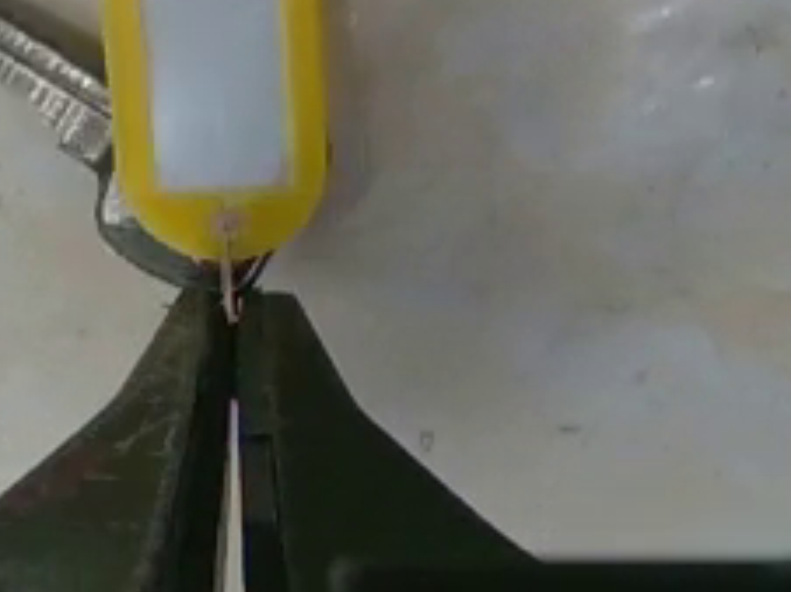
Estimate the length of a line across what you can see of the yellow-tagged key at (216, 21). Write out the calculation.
Physical size ≈ 2.2 cm
Endpoints: (104, 29), (321, 15)
Apparent size = √((321 − 104)² + (29 − 15)²) = 217 px
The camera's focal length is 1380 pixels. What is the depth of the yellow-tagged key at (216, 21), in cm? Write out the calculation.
Depth = focal length × physical size ÷ apparent size = 1380 × 2.2 ÷ 217 = 14.0 cm
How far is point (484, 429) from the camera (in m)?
0.163
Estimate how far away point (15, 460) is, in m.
0.173
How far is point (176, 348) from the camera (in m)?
0.121
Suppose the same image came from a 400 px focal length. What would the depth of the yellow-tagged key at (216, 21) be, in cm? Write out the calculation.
Depth = focal length × physical size ÷ apparent size = 400 × 2.2 ÷ 217 = 4.1 cm
